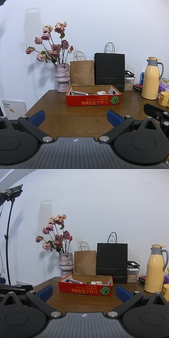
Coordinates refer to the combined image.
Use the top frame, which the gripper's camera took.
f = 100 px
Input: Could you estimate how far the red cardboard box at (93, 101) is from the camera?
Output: Approximately 549 mm.
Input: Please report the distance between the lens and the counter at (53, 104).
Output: The counter at (53, 104) sits about 584 mm away.
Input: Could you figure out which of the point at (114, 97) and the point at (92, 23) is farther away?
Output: Looks like the point at (92, 23).
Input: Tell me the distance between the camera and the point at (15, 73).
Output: I'd say 864 mm.
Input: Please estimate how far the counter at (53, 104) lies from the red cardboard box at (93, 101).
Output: Around 252 mm, point to point.
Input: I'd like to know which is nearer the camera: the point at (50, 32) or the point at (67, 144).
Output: The point at (67, 144), it seems.
